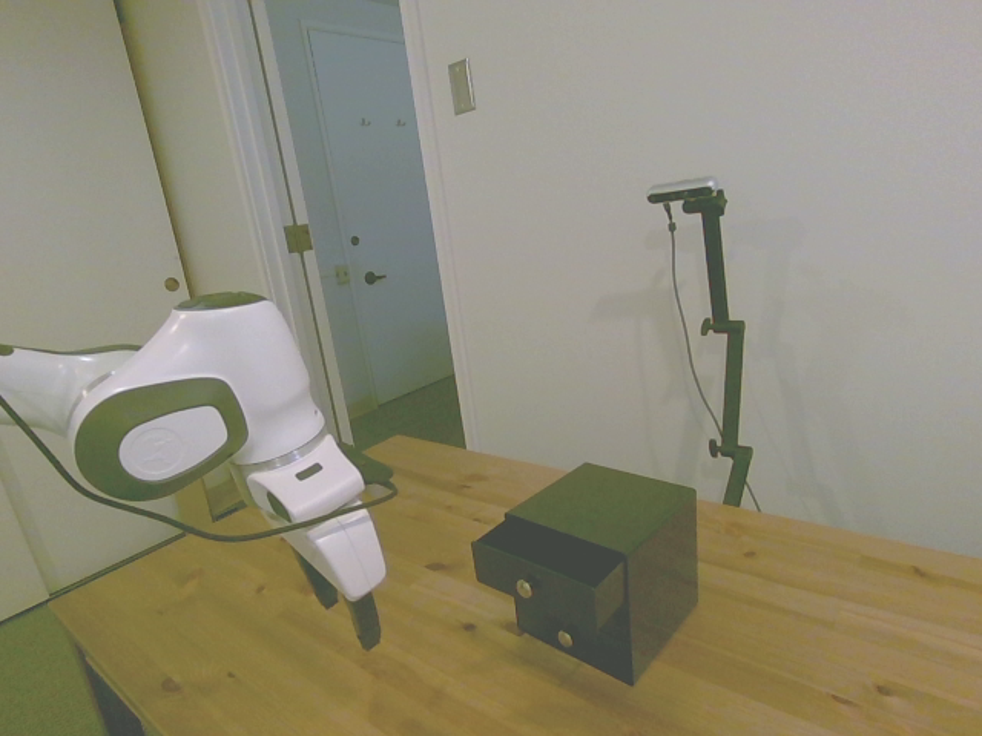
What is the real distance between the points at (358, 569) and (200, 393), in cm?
18.5
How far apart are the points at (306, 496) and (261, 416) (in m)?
0.072
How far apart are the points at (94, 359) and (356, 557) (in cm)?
27.0
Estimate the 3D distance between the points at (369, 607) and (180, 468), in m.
0.223
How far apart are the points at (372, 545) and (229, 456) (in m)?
0.133
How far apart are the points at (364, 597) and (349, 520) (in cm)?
10.5
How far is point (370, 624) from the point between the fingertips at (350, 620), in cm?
5.8
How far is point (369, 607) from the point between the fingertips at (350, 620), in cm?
7.2
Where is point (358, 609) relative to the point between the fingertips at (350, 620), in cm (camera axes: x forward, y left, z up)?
-6.5, -2.2, 3.7
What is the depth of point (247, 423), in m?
0.463
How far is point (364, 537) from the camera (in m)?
0.491
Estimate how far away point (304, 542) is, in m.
0.539
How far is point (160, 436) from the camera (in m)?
0.420
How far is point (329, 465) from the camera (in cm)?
49.9
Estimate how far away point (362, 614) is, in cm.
55.3
